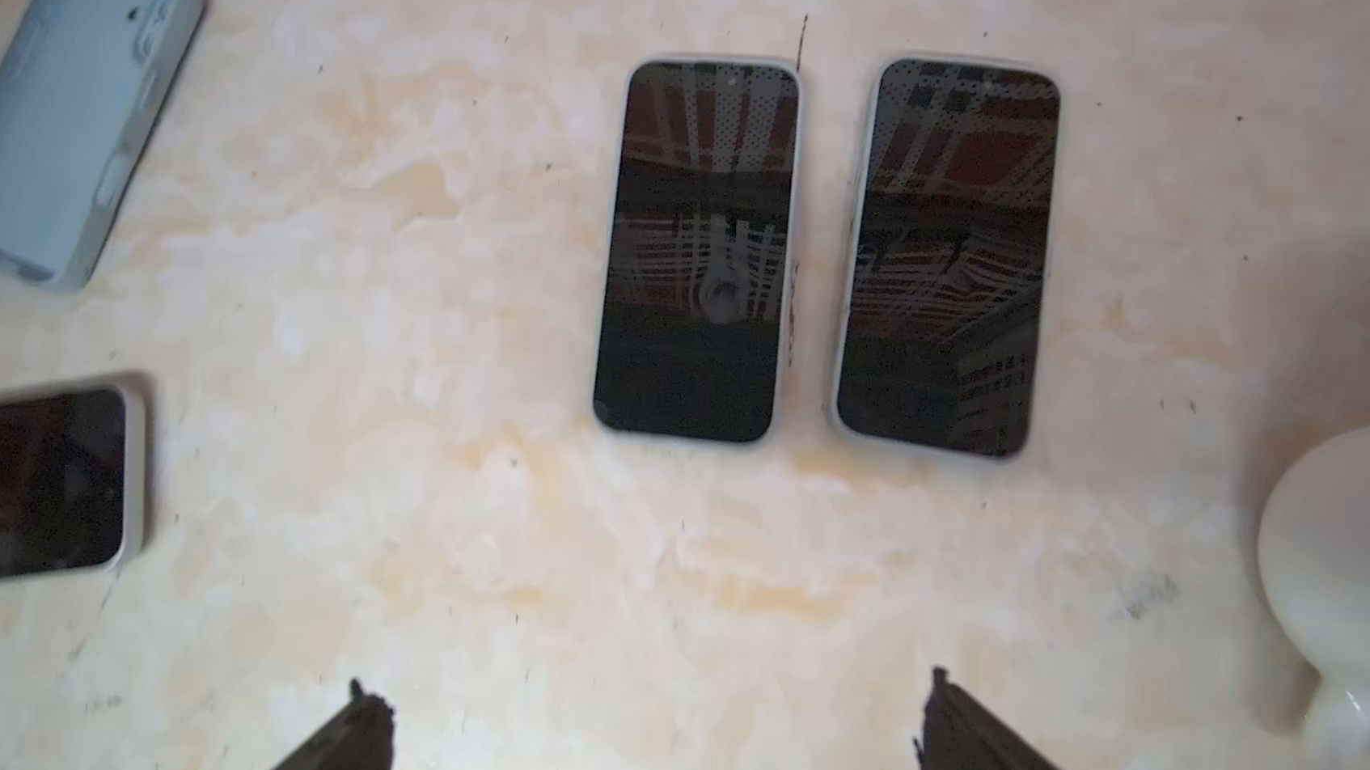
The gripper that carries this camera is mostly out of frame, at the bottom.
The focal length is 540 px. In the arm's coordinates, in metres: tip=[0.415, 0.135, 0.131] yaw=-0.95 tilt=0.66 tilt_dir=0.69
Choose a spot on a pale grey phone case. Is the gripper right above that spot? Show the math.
Pale grey phone case: at (23, 210)
Where the gripper would land: (668, 627)
Gap right in the picture ≈ -0.289 m
Gap up in the picture ≈ 0.168 m
Picture right, in the arm's axes = (cos(yaw), sin(yaw)) = (cos(-0.95), sin(-0.95)) = (0.582, -0.813)
Picture up, in the arm's axes = (-sin(yaw), cos(yaw)) = (0.813, 0.582)
Move = gap right × picture right + gap up × picture up = -0.289 × (0.582, -0.813) + 0.168 × (0.813, 0.582) = (-0.032, 0.333) m
Goal = tip + move = (0.415, 0.135) + (-0.032, 0.333) = (0.383, 0.468) m
Length of the move = √((-0.032)² + 0.333²) = 0.335 m
Lined up (within 0.02 m)? 0.335 ≥ 0.02, so no
